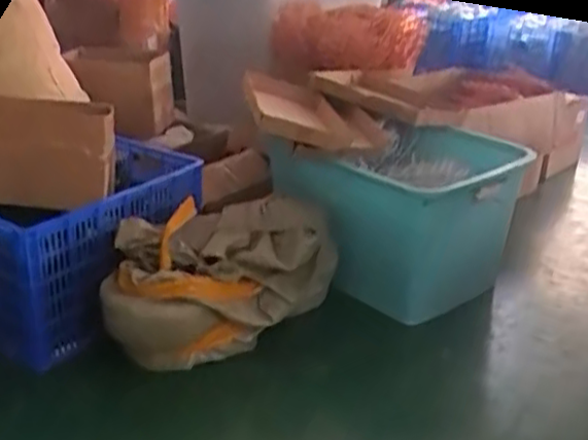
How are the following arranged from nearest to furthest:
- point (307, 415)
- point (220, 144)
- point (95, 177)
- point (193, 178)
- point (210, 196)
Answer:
point (307, 415) → point (95, 177) → point (193, 178) → point (210, 196) → point (220, 144)

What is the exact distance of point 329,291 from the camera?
2.018 m

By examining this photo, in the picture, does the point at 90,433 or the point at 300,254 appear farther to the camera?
the point at 300,254

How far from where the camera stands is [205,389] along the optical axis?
5.214ft

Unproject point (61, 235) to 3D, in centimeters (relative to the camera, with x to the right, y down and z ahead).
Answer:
(-53.2, 3.6, 161.8)

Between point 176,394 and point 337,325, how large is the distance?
56.2cm

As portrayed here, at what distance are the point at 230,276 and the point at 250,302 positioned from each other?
0.300 ft

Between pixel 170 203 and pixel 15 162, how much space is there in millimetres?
386

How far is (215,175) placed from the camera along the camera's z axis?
221.7 centimetres

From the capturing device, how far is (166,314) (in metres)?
1.619

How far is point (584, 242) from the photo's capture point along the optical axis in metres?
2.372

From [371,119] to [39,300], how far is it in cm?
103.7

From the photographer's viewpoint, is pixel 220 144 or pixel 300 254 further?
pixel 220 144

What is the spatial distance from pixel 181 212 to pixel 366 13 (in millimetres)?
1176

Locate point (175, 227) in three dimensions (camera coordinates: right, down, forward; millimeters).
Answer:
(-287, 19, 1726)

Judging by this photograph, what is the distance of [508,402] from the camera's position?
1.694 metres

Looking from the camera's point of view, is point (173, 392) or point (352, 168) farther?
point (352, 168)

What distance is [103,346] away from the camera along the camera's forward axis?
166.5 cm

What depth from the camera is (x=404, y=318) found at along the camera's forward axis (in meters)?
1.909

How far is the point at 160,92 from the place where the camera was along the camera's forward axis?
2380mm

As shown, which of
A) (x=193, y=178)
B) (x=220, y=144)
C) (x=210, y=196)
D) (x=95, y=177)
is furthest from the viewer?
(x=220, y=144)

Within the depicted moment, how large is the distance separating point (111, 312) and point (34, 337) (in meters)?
0.181

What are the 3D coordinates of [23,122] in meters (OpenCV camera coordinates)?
(-0.649, -0.233, 1.693)
